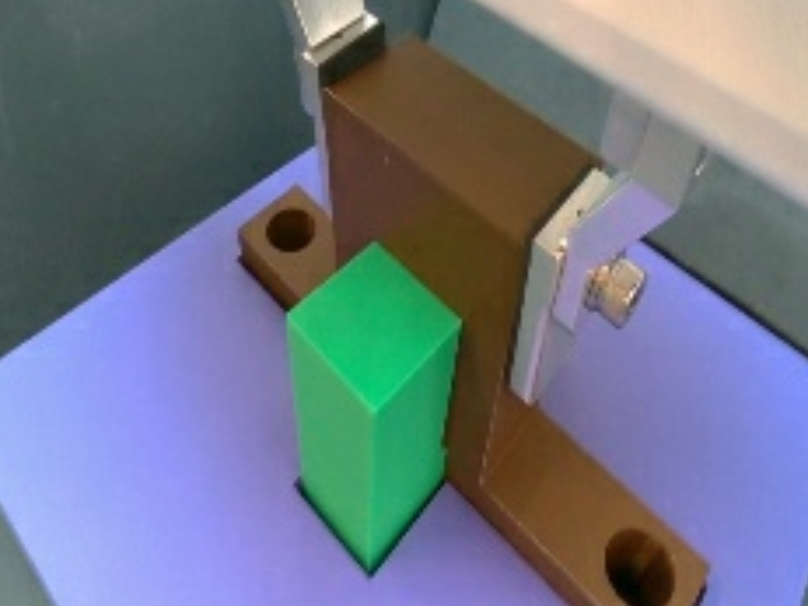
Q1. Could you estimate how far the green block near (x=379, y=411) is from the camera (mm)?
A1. 119

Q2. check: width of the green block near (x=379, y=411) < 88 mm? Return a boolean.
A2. True

